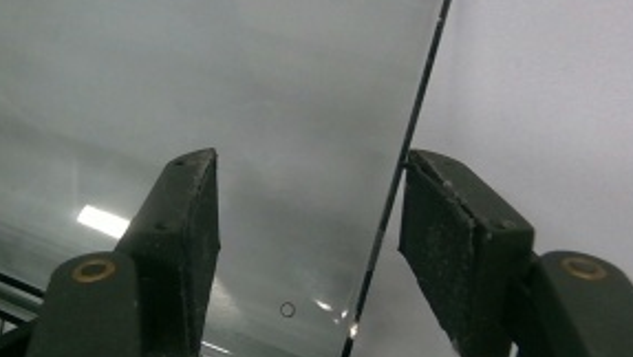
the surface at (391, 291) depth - 5.2 in
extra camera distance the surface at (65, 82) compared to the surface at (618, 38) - 1.2 in
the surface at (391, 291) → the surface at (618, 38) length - 3.2 in
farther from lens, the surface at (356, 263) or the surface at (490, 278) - The surface at (356, 263)
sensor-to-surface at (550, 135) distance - 4.7 in
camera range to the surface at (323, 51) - 5.1 in
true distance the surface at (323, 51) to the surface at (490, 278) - 3.1 in
